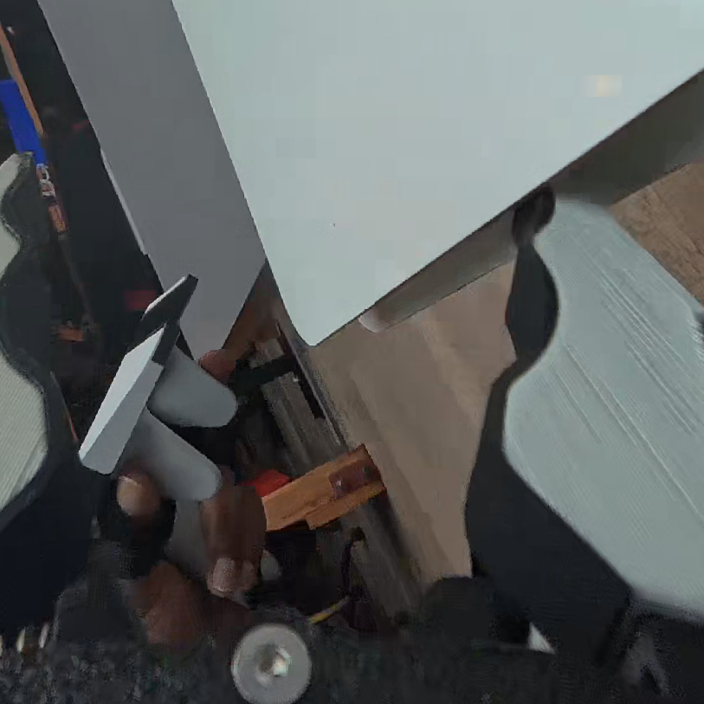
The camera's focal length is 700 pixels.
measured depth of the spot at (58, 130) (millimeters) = 3853
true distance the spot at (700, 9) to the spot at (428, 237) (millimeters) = 64
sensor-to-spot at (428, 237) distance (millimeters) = 136
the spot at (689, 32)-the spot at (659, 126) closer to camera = spot at (689, 32)
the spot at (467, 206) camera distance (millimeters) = 124
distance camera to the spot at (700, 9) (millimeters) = 80
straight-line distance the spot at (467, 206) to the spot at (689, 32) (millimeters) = 48
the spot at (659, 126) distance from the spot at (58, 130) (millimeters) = 4368
